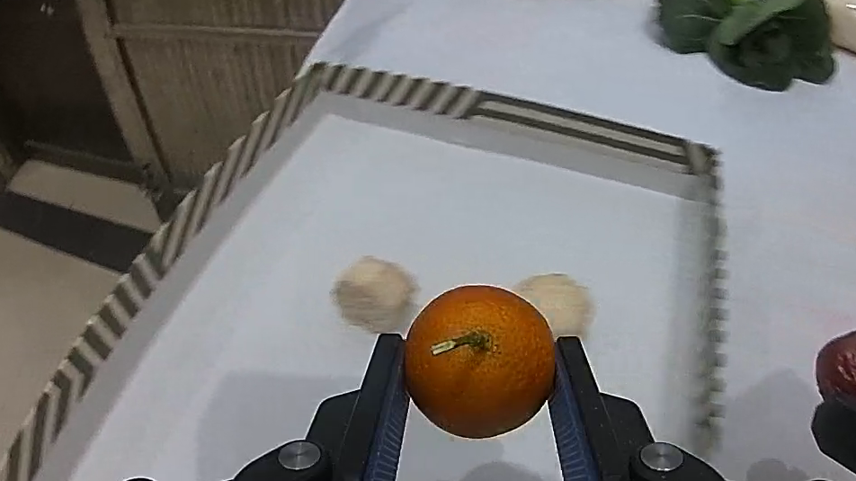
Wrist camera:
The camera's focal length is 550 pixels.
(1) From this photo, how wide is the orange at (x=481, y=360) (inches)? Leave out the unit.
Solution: 1.2
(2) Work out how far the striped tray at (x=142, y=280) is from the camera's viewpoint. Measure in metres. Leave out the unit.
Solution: 0.197
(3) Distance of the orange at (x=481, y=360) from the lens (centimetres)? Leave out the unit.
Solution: 10.1
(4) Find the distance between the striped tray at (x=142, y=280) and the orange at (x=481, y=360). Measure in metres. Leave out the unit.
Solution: 0.167
